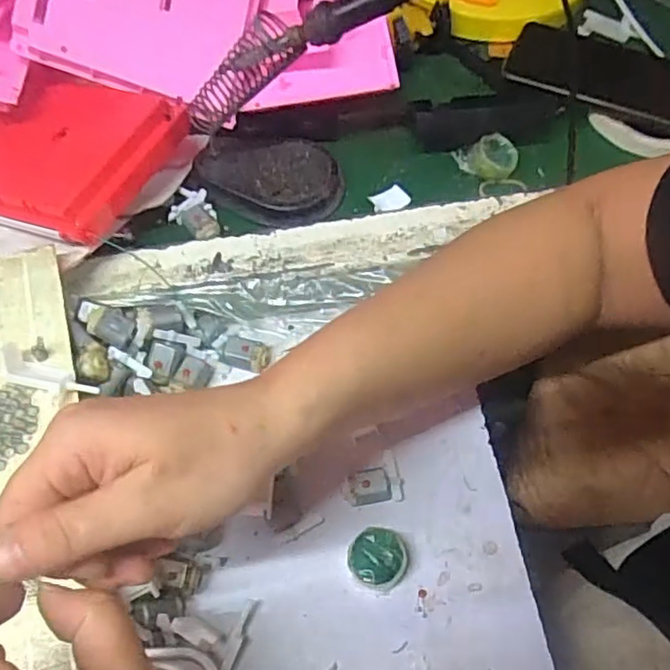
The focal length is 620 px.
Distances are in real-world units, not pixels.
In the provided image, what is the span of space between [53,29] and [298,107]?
17.8cm

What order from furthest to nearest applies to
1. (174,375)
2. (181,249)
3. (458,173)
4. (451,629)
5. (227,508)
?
(458,173) > (181,249) > (174,375) > (451,629) > (227,508)

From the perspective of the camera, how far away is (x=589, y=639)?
39.6 cm

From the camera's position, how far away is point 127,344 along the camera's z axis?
398 millimetres

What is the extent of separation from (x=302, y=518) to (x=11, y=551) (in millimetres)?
181

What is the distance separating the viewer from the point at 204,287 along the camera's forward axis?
1.433 ft

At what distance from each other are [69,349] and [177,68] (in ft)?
0.794

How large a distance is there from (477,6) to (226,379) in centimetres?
40.0

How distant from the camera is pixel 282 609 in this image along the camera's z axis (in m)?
0.341

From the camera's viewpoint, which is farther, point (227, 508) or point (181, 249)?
point (181, 249)

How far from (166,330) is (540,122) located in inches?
13.75

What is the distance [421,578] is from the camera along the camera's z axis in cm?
34.6

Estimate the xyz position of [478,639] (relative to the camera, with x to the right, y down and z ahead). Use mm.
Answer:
(80, 170, 329)

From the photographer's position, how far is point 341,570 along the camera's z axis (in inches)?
13.75

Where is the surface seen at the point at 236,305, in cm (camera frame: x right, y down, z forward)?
(-6.8, -1.9, 43.6)

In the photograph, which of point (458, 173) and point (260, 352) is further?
point (458, 173)

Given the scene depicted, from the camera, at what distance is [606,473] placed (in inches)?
37.56

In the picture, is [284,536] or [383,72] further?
[383,72]

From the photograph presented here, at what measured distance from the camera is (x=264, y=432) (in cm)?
24.6

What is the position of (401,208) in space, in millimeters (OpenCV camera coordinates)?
(51, -93, 482)

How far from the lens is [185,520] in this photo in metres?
0.226

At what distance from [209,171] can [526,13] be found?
0.318 m

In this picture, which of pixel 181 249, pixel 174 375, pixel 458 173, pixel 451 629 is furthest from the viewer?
pixel 458 173
